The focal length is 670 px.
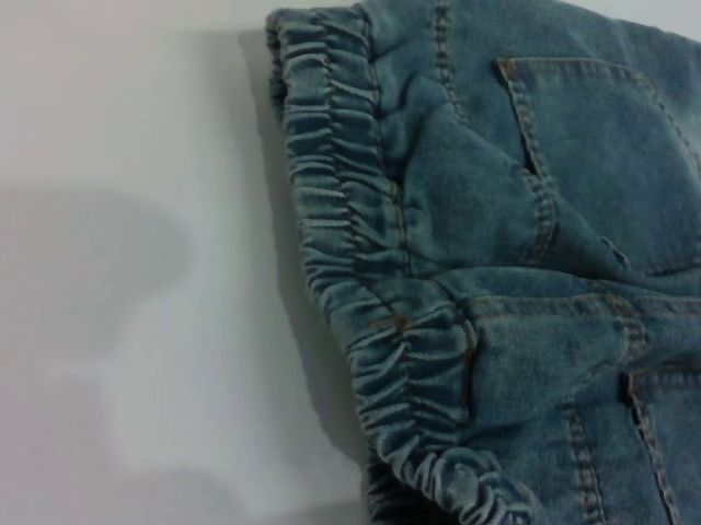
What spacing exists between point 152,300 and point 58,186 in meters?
0.059

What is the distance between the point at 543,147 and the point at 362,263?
136 mm

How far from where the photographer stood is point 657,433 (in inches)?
11.32

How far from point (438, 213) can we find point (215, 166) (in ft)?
0.331

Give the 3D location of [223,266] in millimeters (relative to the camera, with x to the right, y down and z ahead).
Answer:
(-50, 0, 280)

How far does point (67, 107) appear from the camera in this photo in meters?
0.281

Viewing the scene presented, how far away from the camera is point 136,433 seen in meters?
0.244

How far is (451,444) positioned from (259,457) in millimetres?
73

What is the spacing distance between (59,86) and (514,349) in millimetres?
215

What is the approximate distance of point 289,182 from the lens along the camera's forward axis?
308mm

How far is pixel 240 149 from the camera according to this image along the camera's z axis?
305mm

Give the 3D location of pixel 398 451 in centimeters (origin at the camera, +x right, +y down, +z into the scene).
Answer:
(2.0, 6.6, 23.9)

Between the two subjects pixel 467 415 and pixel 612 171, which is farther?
pixel 612 171

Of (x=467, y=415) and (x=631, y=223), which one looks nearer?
(x=467, y=415)

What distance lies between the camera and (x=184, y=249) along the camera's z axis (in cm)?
27.6

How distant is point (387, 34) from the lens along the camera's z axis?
0.332 m

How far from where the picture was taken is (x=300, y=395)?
27.2cm

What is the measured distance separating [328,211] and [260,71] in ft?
0.307

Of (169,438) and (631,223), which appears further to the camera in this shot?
(631,223)

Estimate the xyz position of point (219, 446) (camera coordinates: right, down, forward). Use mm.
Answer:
(-46, 68, 252)

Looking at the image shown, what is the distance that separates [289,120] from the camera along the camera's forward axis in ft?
0.964
